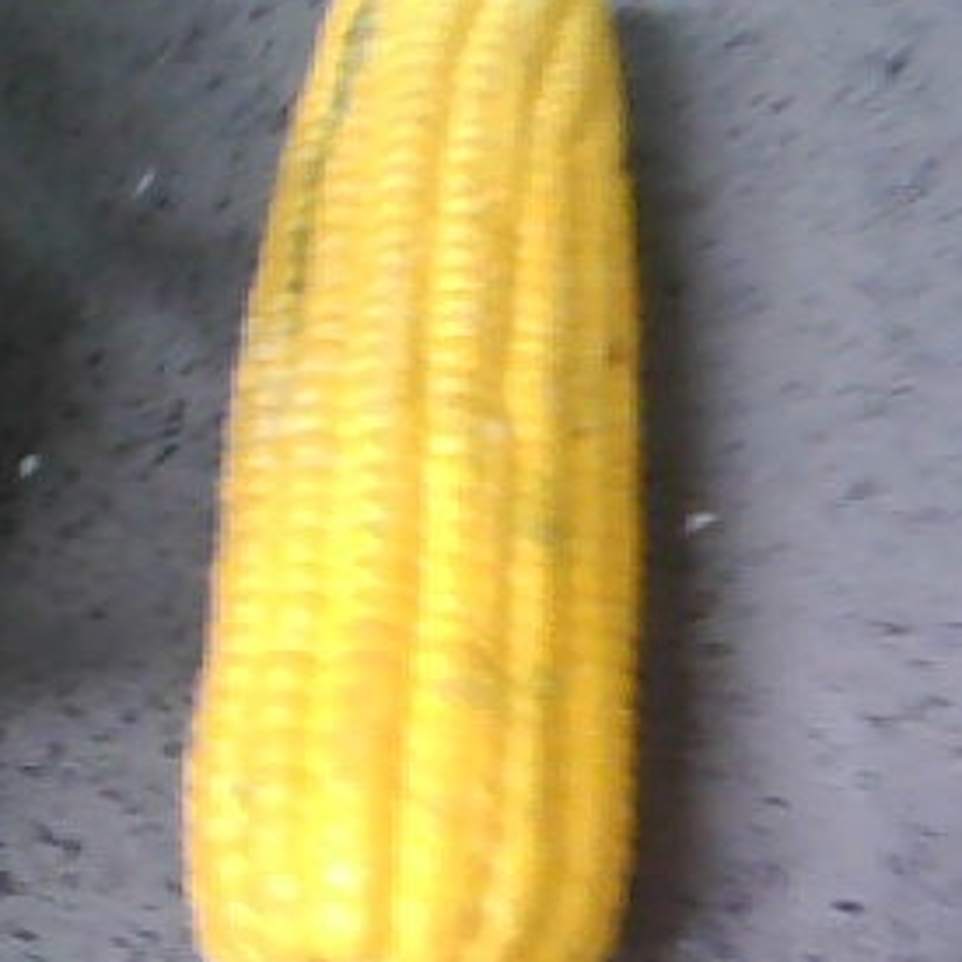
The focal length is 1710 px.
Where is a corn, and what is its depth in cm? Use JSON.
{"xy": [411, 725], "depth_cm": 18.2}
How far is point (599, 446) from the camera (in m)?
0.208
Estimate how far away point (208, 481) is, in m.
0.252
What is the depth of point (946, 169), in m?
0.254
